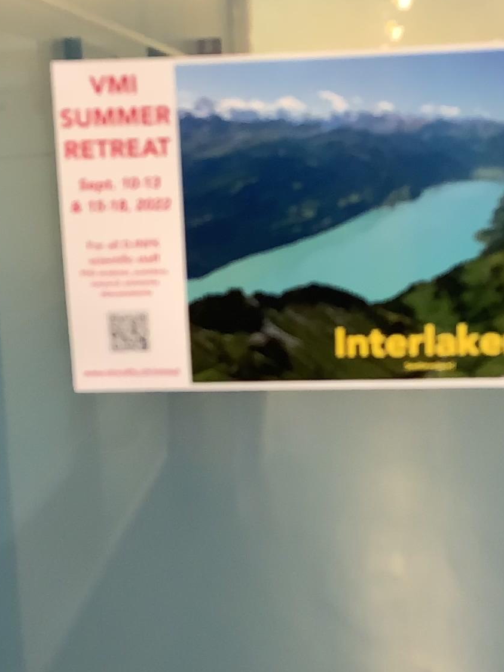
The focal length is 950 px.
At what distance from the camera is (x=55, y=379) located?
10.2 ft

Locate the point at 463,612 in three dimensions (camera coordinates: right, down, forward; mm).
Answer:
(710, 922, 3249)

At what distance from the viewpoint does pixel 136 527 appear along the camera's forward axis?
404cm

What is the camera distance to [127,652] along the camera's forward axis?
123 inches

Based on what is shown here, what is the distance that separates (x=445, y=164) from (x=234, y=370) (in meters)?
0.26

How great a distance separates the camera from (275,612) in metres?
3.32

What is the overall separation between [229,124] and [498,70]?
24 cm

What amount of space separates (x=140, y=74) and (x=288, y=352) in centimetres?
28

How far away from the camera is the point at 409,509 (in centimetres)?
409

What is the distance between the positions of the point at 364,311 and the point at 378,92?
0.63 feet

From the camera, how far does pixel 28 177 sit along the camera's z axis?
301 cm

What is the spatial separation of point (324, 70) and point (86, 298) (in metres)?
0.29

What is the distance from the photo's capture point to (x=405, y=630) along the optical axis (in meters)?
3.16

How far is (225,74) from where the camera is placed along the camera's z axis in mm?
799

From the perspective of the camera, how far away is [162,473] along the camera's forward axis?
15.1 feet

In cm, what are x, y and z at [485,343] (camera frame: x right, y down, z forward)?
(20, 1, 82)

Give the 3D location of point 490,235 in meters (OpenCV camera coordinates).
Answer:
(0.20, -0.09, 0.80)

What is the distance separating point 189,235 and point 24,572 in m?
2.27
